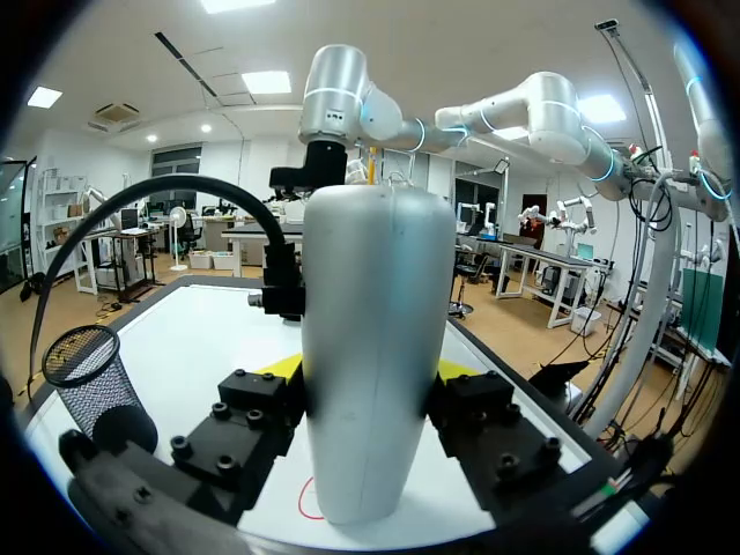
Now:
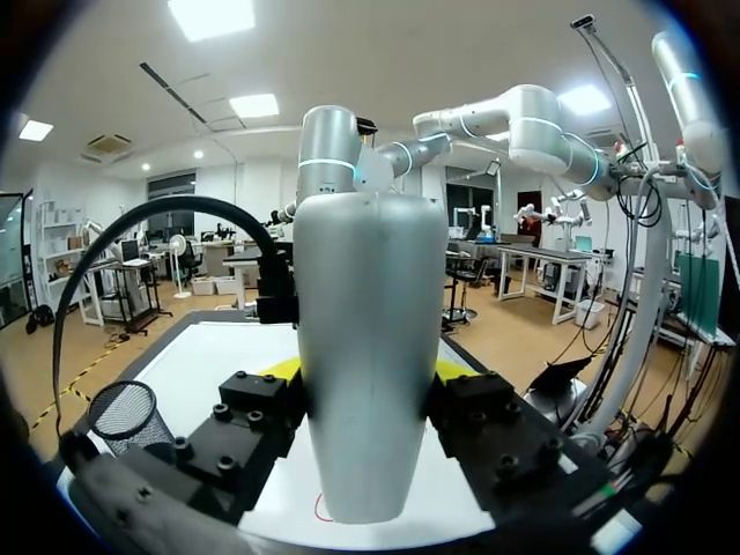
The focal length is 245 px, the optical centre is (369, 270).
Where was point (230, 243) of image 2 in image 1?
[231, 218]
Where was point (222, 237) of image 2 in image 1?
[223, 212]
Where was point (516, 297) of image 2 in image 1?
[513, 297]
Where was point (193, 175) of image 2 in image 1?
[199, 149]
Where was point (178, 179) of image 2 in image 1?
[184, 152]
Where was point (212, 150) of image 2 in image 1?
[220, 125]
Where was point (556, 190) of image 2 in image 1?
[563, 194]
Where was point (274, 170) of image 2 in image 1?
[281, 149]
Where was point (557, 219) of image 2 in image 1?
[562, 223]
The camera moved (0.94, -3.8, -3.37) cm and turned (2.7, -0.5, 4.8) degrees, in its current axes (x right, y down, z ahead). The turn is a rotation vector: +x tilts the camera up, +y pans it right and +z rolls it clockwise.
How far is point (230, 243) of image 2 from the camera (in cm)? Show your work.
Same point in image 1: (231, 218)
Lens distortion: too large to triangulate
Estimated depth ~ 358.1 cm
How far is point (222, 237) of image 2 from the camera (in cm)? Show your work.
Same point in image 1: (223, 212)
Lens distortion: too large to triangulate
Estimated depth ~ 395.2 cm
